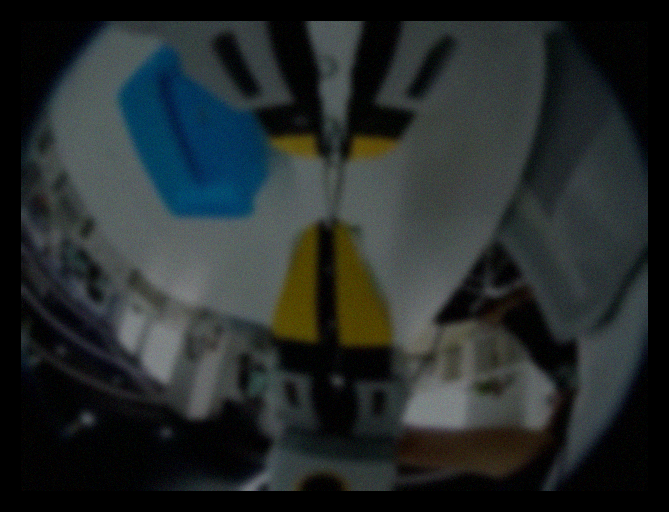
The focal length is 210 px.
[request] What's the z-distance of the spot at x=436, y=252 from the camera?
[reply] Approx. 23.5 centimeters.
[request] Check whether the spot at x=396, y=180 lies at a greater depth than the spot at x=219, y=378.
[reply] No.
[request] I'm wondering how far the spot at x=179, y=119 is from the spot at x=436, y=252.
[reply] Approx. 33.6 centimeters.
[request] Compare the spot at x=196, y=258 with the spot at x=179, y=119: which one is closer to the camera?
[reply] The spot at x=179, y=119.
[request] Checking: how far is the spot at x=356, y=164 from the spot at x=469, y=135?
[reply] Approx. 10.2 centimeters.
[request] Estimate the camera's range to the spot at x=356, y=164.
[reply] Approx. 16.8 centimeters.
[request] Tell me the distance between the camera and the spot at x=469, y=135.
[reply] Approx. 11.9 centimeters.
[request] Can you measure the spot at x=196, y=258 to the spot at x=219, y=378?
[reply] Approx. 442.5 centimeters.
